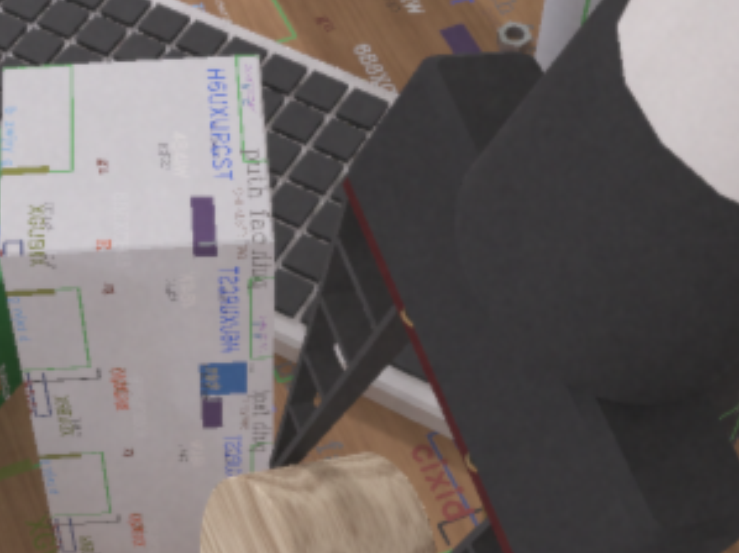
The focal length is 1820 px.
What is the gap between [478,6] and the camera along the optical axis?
31.57 inches

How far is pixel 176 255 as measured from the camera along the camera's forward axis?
477 millimetres

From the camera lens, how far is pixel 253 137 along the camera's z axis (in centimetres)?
49.6

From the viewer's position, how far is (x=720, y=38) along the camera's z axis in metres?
0.28

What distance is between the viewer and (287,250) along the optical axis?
70.1 cm

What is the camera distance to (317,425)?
1.423 feet
